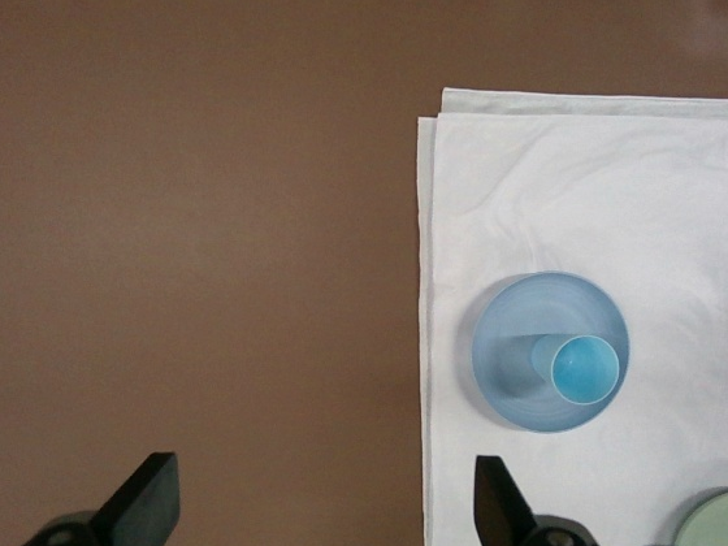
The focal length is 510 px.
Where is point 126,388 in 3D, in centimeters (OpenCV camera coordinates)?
(-29.3, 14.2, 61.0)

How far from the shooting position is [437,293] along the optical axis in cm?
62.4

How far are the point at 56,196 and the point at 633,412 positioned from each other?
76.8 cm

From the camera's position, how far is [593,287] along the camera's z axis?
0.626 metres

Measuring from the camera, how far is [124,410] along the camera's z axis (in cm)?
61.0

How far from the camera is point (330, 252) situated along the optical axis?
62.1 cm

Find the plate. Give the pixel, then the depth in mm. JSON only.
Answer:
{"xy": [515, 354], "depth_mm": 624}

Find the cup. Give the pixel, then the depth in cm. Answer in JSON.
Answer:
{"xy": [585, 368], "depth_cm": 58.5}

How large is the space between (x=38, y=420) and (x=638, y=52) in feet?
2.863

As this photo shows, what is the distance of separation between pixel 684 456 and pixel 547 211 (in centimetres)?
36.5

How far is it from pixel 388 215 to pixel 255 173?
16.9cm

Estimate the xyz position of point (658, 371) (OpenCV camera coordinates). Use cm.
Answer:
(37.6, 12.6, 63.8)

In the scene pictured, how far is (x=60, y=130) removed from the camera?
23.88 inches

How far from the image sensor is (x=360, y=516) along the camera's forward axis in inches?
24.52

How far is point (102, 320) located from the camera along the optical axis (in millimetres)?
609

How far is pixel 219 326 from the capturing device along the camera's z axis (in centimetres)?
61.6
